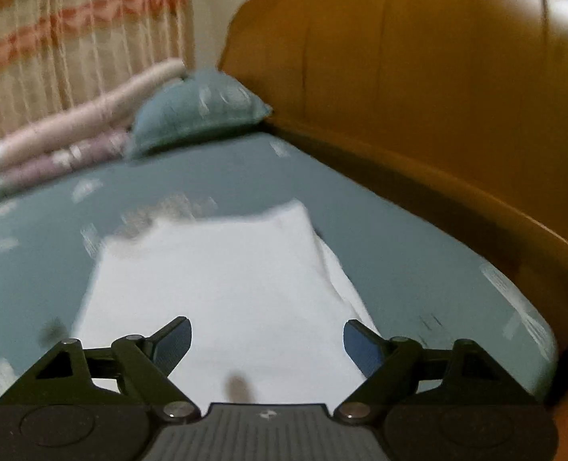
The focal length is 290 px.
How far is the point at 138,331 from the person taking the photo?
19.4 centimetres

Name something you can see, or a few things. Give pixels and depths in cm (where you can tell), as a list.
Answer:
- striped curtain [58,40]
- brown wood headboard [438,100]: 30.8 cm

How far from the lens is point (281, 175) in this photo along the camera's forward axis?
537mm

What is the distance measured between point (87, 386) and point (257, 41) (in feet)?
3.612

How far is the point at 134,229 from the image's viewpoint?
0.398 metres

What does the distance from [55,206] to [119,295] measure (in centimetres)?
50.9

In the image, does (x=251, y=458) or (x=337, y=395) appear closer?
(x=251, y=458)

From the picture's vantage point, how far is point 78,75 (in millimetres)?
1791

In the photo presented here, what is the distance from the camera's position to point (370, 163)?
43.6 cm

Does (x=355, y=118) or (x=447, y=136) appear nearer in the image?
(x=447, y=136)

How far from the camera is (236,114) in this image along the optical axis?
2.712ft

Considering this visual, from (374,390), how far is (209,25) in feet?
9.031

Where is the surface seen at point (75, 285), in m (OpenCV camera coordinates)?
(-0.243, 0.059, 0.285)

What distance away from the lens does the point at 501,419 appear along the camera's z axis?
0.138 feet

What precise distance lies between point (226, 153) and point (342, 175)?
32.4cm

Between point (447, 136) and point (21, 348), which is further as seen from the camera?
point (447, 136)

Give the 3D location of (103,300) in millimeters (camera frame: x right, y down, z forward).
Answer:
(-161, 59, 229)

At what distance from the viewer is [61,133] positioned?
771mm
